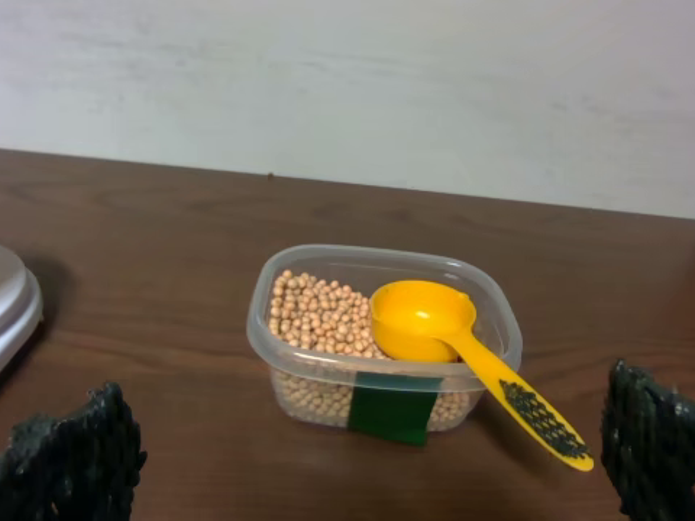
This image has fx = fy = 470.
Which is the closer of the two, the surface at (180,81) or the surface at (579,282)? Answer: Looks like the surface at (579,282).
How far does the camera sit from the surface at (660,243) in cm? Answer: Depth: 57.2 centimeters.
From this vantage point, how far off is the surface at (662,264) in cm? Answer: 52.8 centimeters or so.
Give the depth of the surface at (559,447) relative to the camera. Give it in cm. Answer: About 19.9 centimeters.
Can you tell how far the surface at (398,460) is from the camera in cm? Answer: 27.5 centimeters, roughly.
